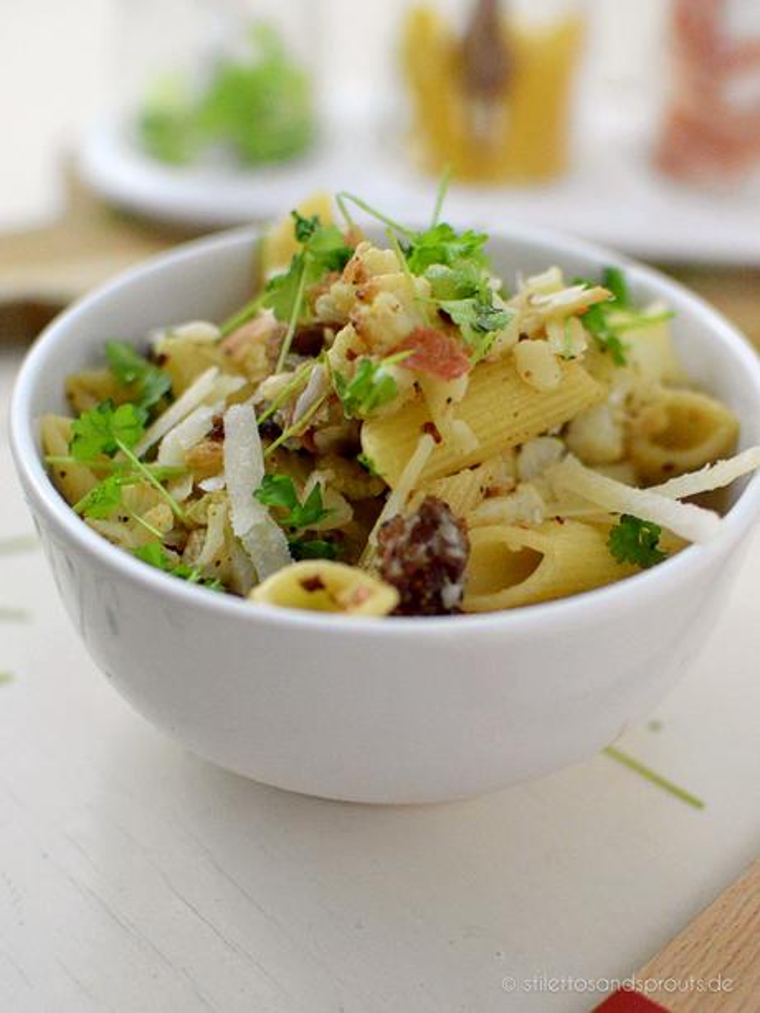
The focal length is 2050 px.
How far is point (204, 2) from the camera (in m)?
0.642
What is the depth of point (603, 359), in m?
0.362
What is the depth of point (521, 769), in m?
0.325
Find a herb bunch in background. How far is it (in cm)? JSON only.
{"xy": [233, 108], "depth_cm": 61.4}
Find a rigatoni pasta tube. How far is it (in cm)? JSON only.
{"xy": [484, 415], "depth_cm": 33.6}
